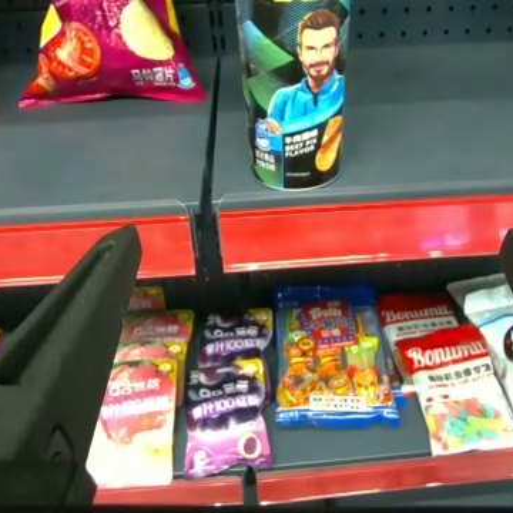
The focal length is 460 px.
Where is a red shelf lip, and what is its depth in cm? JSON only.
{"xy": [287, 237], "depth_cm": 30.1}
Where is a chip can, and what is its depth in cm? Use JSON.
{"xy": [294, 30], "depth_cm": 24.1}
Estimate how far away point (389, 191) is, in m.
0.300
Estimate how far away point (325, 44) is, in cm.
25.1
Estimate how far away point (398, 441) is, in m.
0.608
